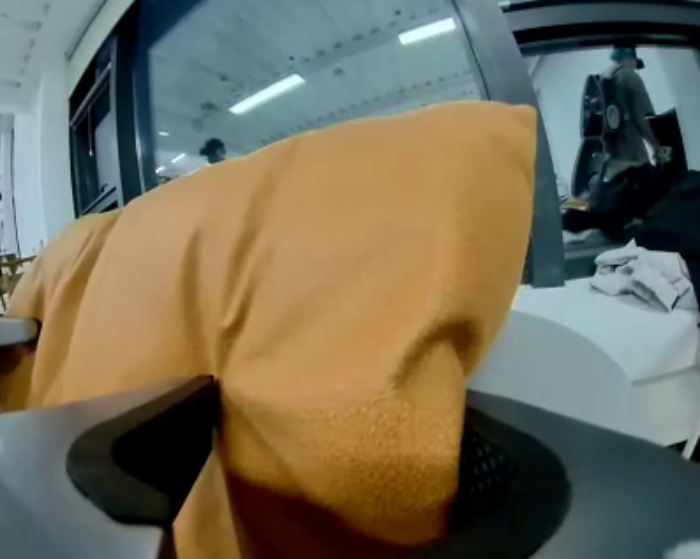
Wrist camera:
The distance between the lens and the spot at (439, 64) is 11.1 ft.
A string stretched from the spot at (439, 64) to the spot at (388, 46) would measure 3.8 ft.
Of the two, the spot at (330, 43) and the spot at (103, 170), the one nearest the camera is the spot at (103, 170).
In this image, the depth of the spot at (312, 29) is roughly 7.3 ft.
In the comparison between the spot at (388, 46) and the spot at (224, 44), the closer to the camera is the spot at (224, 44).
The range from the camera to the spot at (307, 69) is 9.4 ft.
